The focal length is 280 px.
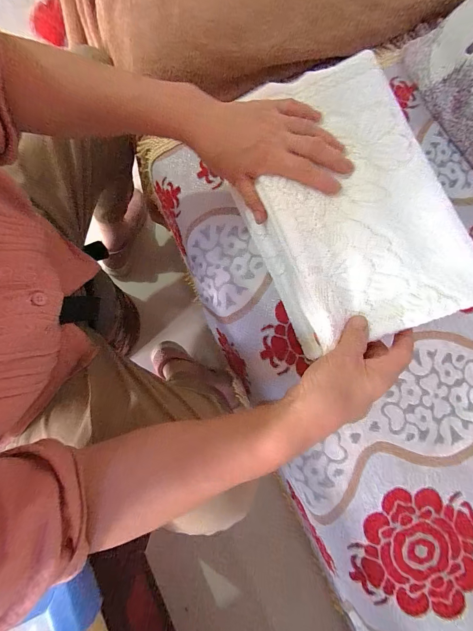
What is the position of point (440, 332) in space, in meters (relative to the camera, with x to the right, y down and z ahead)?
(0.287, 0.022, 0.420)

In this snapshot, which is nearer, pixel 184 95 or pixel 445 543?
pixel 184 95

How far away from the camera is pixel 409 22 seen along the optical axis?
507 millimetres

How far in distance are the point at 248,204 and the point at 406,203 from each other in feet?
0.567

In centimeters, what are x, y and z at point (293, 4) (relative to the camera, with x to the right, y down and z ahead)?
(9.3, -51.7, 44.1)

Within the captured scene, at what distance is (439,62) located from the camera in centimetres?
43.5

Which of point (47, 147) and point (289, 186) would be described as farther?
point (47, 147)

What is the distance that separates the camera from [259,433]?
249mm

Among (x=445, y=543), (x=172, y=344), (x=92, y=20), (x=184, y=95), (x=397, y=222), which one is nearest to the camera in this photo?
(x=184, y=95)

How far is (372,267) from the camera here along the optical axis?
0.996 ft

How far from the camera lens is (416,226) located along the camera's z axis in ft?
1.002

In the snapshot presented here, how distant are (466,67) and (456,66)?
1.7 centimetres

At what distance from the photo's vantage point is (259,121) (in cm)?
29.1

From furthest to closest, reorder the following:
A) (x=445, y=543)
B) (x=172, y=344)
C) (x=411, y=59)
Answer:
(x=172, y=344), (x=411, y=59), (x=445, y=543)

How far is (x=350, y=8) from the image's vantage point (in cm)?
45.8

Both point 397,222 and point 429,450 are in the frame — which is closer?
point 397,222

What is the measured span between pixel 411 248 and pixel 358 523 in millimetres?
342

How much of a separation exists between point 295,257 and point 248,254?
13.1 centimetres

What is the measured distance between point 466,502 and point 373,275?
32.4 cm

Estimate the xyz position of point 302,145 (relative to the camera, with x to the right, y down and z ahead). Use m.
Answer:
(0.071, -0.186, 0.300)

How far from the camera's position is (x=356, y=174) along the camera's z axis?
1.062 feet

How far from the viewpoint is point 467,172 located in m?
0.469

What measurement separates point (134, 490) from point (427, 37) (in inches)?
30.12
